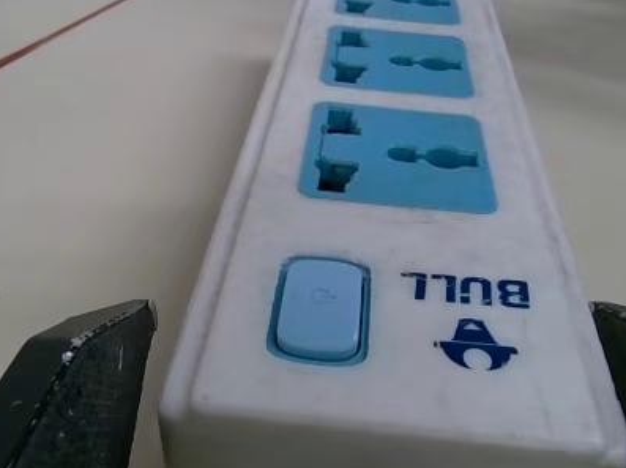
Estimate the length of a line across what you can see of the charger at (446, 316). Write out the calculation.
Real size ≈ 5.7 cm
Edge pixels: (210, 242), (606, 366)
Size in pixels = √((606 - 210)² + (366 - 242)²) = 415 px
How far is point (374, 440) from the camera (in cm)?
7.1
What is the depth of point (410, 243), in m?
0.09
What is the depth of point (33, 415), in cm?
6.3
